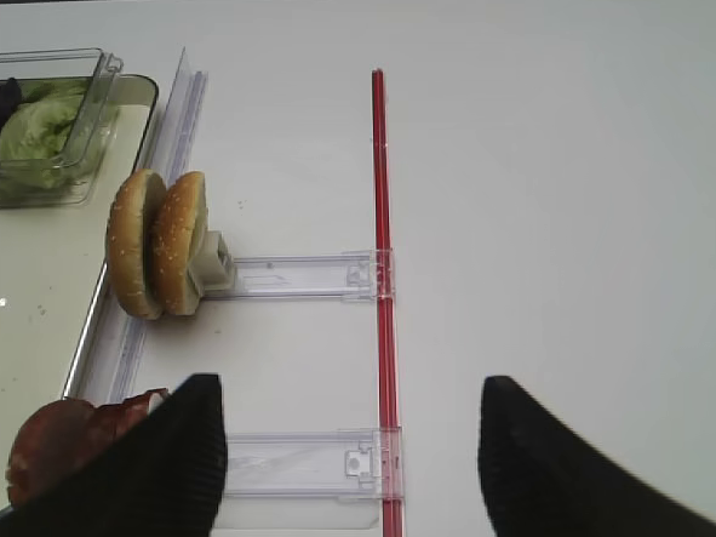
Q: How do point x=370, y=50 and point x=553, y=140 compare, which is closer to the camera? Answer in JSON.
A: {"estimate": "point x=553, y=140"}
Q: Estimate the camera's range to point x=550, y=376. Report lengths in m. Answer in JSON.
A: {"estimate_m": 0.362}
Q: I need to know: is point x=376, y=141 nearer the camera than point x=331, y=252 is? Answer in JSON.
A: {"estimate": false}
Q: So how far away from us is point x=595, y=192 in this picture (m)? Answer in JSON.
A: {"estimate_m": 0.447}
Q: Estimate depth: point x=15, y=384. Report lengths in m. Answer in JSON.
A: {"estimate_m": 0.369}
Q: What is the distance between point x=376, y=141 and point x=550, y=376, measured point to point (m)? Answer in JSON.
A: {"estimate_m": 0.234}
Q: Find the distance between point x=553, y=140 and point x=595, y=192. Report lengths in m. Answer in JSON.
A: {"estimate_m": 0.061}
